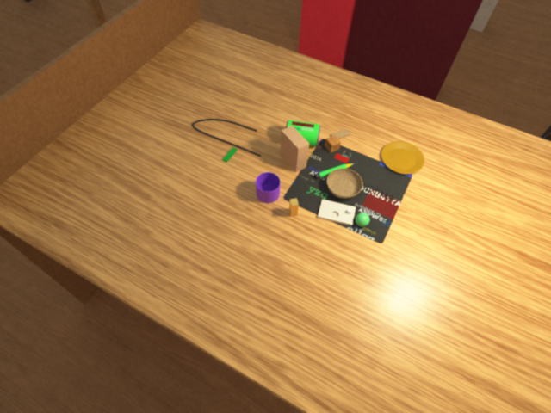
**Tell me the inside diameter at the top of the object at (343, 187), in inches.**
4.1

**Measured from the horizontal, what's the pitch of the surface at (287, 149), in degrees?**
90

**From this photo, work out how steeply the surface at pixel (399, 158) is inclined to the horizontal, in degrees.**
0

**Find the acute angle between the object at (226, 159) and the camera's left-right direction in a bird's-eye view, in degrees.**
60

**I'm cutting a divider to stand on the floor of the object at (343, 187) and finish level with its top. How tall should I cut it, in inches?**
1.0

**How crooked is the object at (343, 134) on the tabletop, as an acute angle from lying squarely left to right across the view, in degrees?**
26

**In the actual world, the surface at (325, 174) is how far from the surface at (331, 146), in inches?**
4.1

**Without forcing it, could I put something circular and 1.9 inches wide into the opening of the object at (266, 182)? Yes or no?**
Yes

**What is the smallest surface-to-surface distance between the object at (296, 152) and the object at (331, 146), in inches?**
4.1

